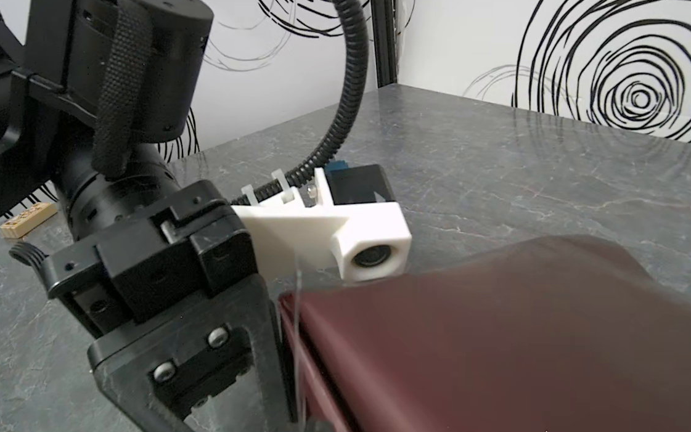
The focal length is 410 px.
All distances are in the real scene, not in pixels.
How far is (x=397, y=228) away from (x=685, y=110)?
1.555ft

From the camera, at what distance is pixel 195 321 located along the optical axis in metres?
0.148

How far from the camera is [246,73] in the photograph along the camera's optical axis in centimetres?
70.1

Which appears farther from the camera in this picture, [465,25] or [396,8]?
[396,8]

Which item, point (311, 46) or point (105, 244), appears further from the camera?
point (311, 46)

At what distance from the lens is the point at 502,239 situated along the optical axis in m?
0.356

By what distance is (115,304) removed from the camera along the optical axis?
14.3 cm

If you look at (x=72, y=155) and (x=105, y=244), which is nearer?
(x=105, y=244)

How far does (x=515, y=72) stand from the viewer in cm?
64.5

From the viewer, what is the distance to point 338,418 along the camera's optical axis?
0.117m

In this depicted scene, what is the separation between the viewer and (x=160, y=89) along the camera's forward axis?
172mm

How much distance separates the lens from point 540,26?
1.954 feet

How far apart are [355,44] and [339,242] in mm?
79

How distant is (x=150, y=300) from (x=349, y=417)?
0.258 feet

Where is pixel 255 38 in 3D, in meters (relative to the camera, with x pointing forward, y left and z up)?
(0.691, 0.157, 0.284)

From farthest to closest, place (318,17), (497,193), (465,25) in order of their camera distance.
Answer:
(318,17)
(465,25)
(497,193)

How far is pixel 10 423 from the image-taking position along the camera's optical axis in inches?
9.84

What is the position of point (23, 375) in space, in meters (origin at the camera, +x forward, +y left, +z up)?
(0.282, 0.238, -0.110)

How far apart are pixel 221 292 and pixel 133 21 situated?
0.103m

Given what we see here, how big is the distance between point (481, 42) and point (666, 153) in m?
0.325

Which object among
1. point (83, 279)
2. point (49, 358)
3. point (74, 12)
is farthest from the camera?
point (49, 358)

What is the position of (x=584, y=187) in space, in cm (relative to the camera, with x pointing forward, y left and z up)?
(40.8, -21.7, 2.6)

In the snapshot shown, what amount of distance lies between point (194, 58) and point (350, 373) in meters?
0.140
